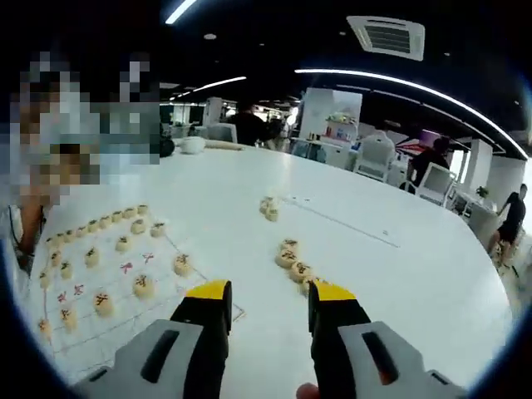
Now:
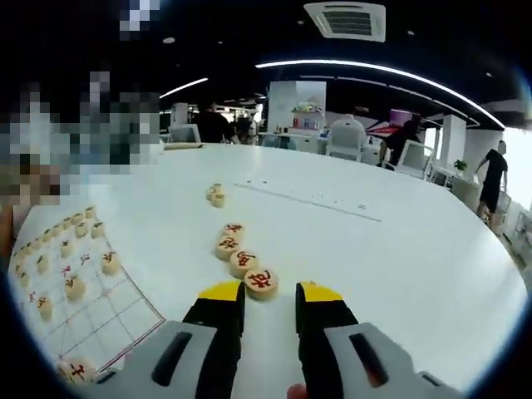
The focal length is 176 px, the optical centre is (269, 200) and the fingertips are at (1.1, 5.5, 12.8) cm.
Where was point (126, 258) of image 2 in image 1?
[198, 261]
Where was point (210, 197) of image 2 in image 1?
[264, 211]
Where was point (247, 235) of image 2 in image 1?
[300, 249]
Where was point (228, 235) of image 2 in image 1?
[287, 248]
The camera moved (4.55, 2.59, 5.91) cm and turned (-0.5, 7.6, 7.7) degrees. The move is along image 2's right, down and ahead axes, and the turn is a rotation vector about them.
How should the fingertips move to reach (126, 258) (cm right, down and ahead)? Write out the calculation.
Match in image 1: (198, 261)
Lens distortion: too large to triangulate
Depth ≈ 13.4 cm
Right of the camera ≈ -15.3 cm
Down from the camera ≈ 6.2 cm
Offset = (right, down, depth) - fingertips = (-15.3, 6.2, 13.4) - (1.1, 5.5, 12.8) = (-16.4, 0.7, 0.6) cm
Would closing now pinch that exact spot? no
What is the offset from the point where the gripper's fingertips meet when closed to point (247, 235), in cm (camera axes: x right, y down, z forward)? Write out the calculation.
Match in image 1: (300, 249)
Lens distortion: too large to triangulate
Depth ≈ 19.9 cm
Right of the camera = (x - centre x) × depth / focal length = (247 - 269) × 19.9 / 176 = -2.5 cm
Down from the camera = (y - centre y) × depth / focal length = (235 - 200) × 19.9 / 176 = 4.0 cm
Offset = (right, down, depth) - fingertips = (-2.5, 4.0, 19.9) - (1.1, 5.5, 12.8) = (-3.6, -1.5, 7.1) cm
Would closing now pinch that exact spot? no
